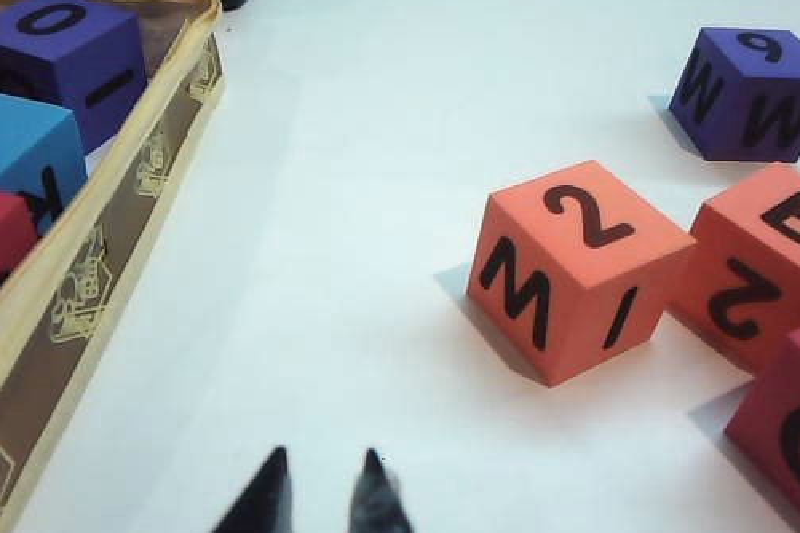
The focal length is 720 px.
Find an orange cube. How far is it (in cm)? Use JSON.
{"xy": [574, 268], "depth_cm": 22.7}
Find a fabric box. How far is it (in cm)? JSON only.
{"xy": [110, 233], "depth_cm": 25.7}
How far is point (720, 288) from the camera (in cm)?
26.7
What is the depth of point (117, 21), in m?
0.323
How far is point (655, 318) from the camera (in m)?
0.264
